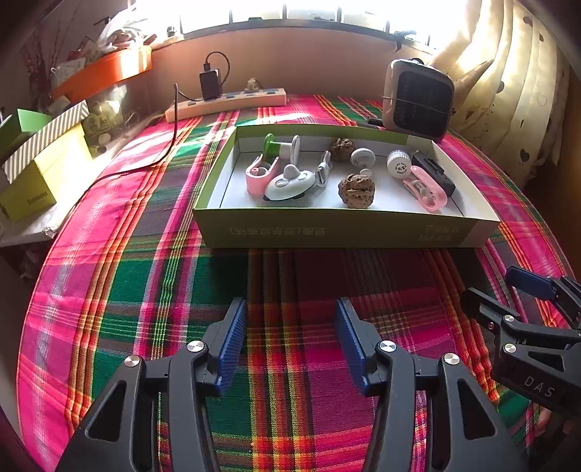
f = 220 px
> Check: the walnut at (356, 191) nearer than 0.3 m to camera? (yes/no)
Yes
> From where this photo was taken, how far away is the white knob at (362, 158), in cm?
20.3 cm
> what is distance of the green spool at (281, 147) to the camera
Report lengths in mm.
199 mm
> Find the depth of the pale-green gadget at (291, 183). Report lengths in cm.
16.3 cm
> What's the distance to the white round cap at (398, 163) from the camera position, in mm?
198 mm
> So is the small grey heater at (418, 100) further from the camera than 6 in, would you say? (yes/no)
Yes
